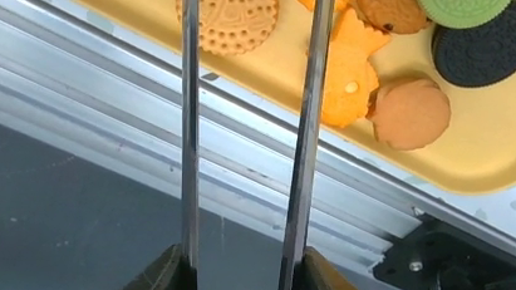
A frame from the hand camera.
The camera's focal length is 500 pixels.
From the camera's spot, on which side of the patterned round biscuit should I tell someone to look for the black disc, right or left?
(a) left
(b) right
b
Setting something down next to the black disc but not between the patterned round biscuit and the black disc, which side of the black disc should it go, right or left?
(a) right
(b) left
a
